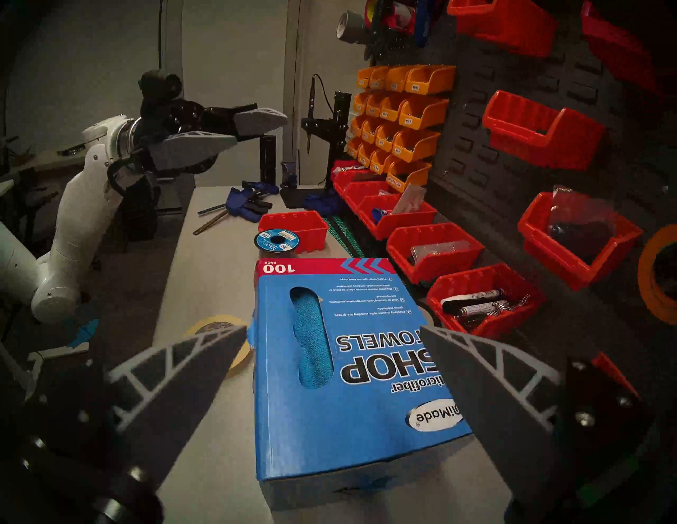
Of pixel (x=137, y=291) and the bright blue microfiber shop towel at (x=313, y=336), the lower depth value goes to the bright blue microfiber shop towel at (x=313, y=336).
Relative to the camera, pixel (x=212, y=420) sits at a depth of 32 cm.
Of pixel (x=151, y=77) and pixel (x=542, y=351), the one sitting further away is pixel (x=542, y=351).
